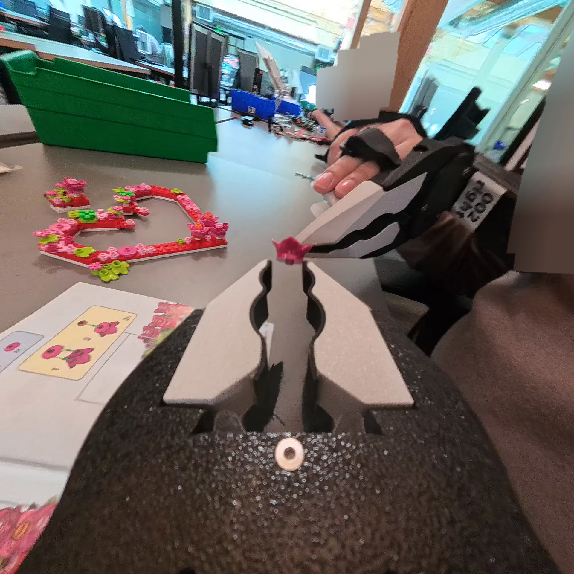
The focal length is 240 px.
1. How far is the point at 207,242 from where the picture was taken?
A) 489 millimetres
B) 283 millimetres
B
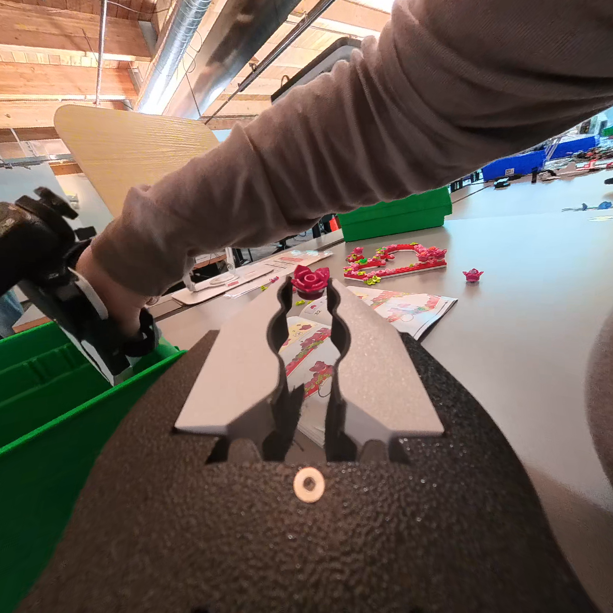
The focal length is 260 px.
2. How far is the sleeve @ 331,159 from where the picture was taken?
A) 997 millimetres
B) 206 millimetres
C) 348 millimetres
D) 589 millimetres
B
